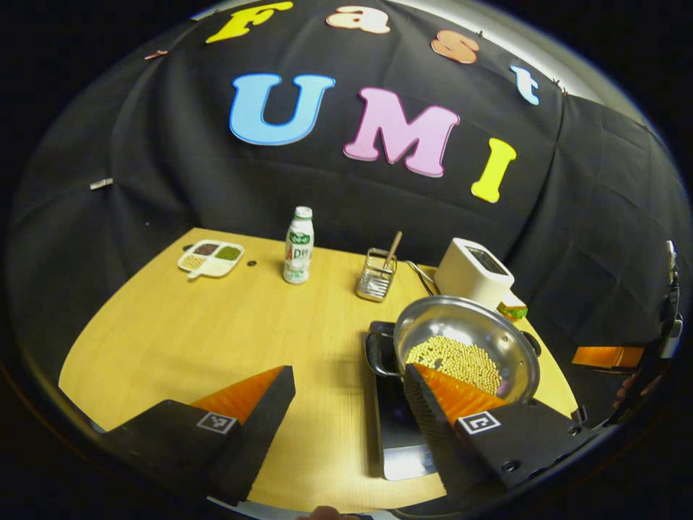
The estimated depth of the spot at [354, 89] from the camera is 21 in.
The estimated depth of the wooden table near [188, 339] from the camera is 13 in.
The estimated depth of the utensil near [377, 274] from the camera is 21 in.
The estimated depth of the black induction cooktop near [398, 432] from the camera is 8 in.
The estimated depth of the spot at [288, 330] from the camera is 16 in.
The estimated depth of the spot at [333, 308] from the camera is 20 in.
